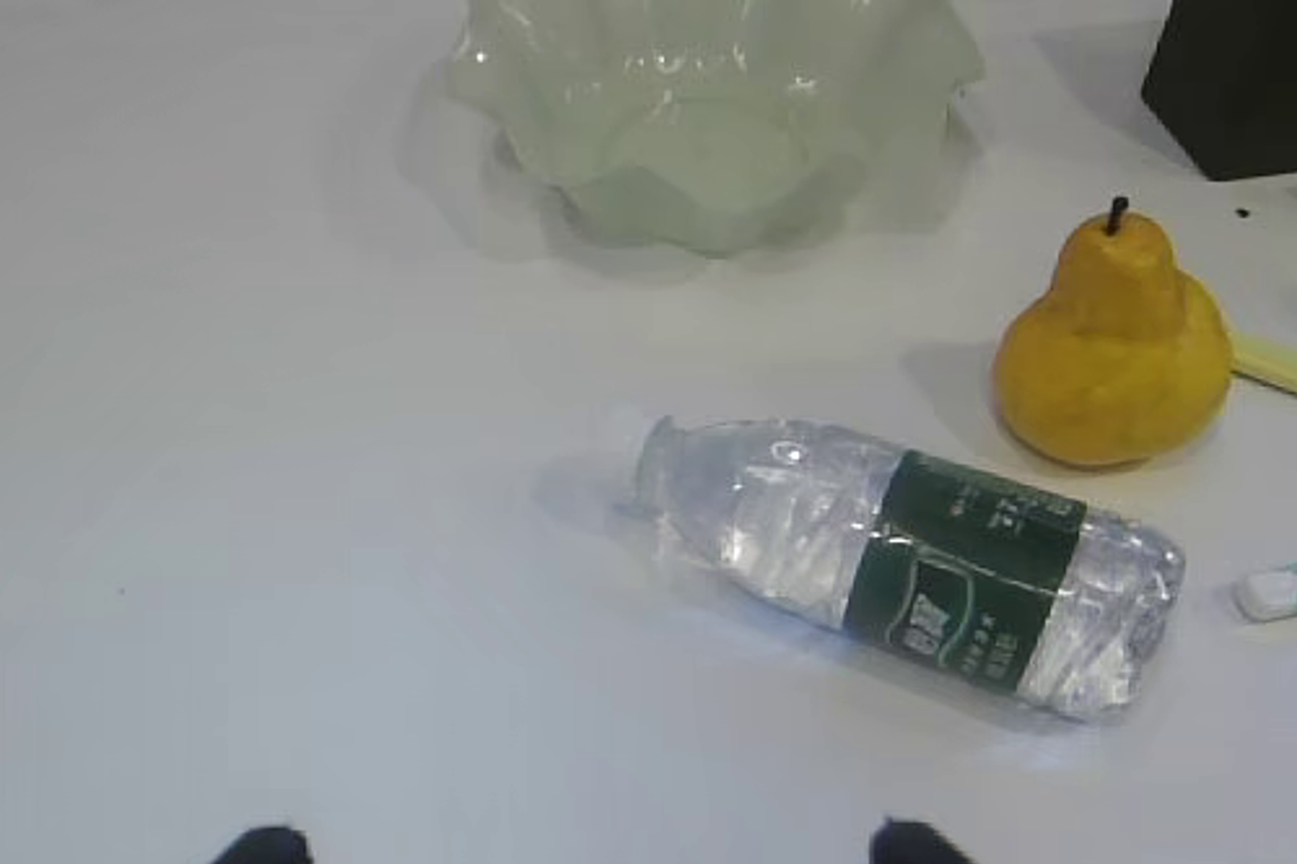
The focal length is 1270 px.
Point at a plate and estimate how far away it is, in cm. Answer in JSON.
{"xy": [717, 120], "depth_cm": 59.6}
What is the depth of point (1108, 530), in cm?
36.7
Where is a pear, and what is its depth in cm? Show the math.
Position in the image: (1111, 359)
Edges: (1038, 299), (1215, 417)
Apparent span = sqrt((1215 - 1038)^2 + (417 - 299)^2) = 213 px
Physical span ≈ 7.0 cm
Depth = focal length * physical span / apparent span = 1270 * 7.0 / 213 = 41.7 cm
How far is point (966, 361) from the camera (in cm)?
49.5
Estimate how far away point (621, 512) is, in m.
0.452
